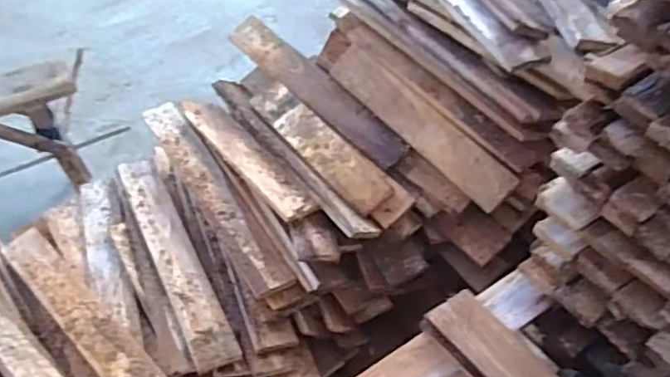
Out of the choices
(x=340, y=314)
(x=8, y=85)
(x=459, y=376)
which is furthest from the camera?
(x=8, y=85)

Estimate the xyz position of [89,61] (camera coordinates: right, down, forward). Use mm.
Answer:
(-1016, -511, 2541)

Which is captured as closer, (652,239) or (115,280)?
(652,239)

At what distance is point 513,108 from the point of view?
92.4cm

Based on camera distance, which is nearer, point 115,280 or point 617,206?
point 617,206

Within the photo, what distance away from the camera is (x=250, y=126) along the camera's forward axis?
1.12 m

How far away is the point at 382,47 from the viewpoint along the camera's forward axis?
3.561 ft

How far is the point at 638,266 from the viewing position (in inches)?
24.25

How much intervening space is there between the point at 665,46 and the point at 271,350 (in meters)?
0.68

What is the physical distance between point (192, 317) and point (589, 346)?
23.85 inches

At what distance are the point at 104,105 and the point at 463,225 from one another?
173.9 centimetres

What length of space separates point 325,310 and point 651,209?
54.9 centimetres

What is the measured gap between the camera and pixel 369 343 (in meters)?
1.07

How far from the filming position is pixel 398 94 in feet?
3.43

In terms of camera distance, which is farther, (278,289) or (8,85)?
(8,85)

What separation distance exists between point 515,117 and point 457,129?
99 mm

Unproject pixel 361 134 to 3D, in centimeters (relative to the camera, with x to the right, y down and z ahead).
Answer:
(4.8, -9.2, 105.4)

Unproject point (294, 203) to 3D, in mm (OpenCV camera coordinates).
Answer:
(-67, 28, 987)

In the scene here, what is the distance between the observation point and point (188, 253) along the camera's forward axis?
1047 millimetres

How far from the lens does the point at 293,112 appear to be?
3.643ft

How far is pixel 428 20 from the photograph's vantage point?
105.7cm

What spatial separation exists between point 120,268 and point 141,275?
51 millimetres

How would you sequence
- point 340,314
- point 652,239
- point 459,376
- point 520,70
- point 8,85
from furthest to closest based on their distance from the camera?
point 8,85 → point 340,314 → point 520,70 → point 459,376 → point 652,239
